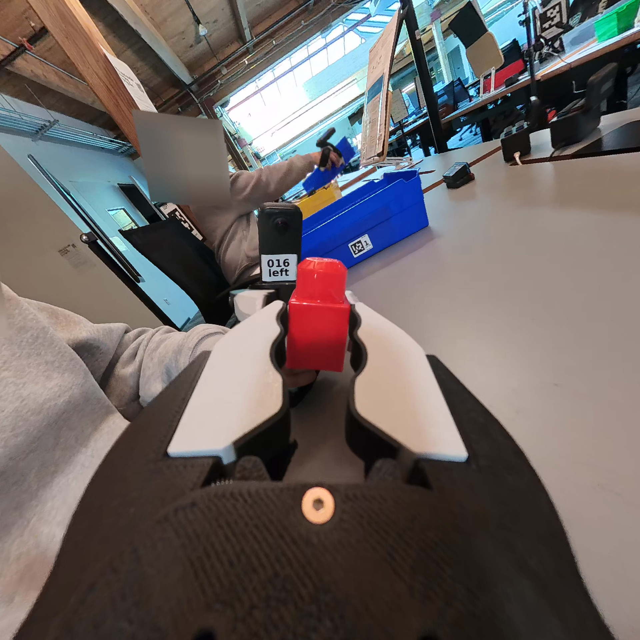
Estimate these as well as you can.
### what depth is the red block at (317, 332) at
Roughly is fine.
Its depth is about 0.14 meters.

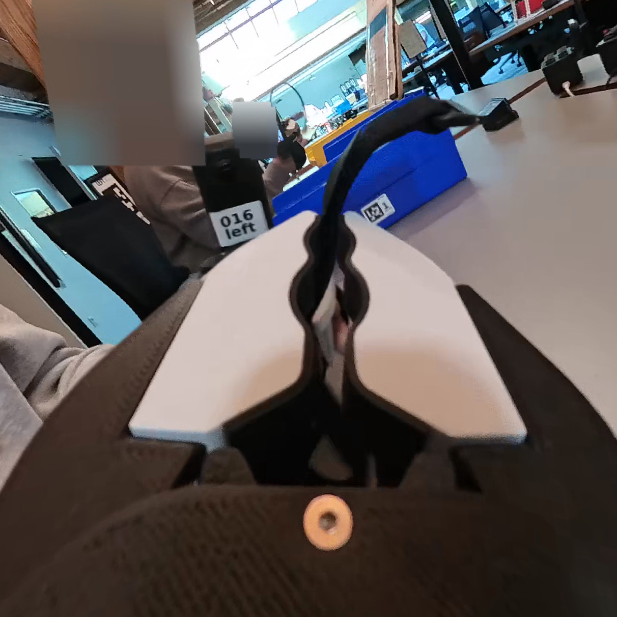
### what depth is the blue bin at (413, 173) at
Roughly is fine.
Its depth is about 0.52 meters.

